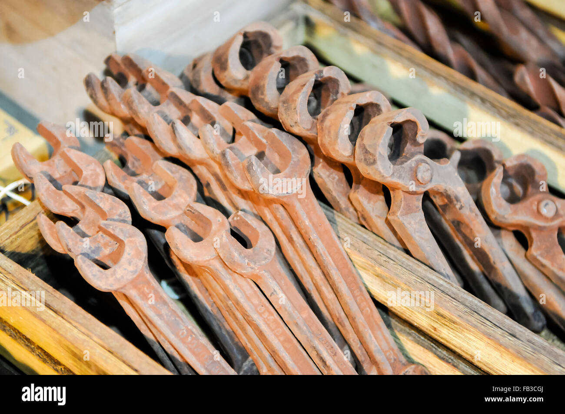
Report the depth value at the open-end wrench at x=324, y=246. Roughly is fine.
44 cm.
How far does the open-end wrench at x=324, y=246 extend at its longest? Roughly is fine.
14 cm.
